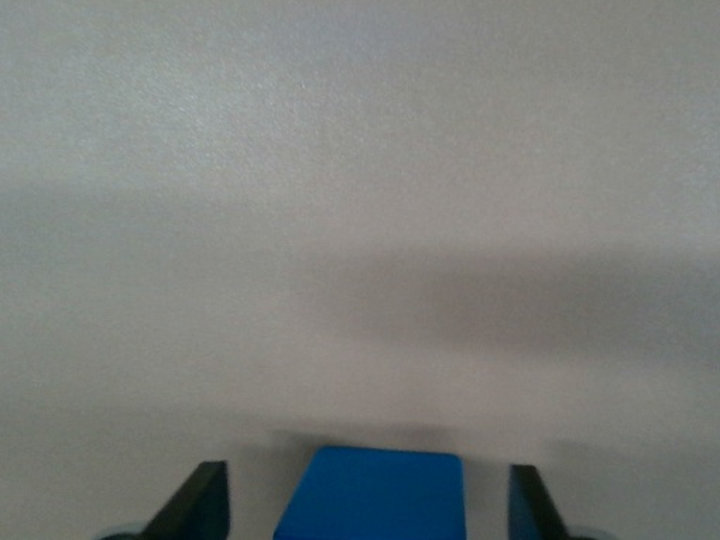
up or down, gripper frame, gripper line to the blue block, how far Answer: Go 3 mm down.
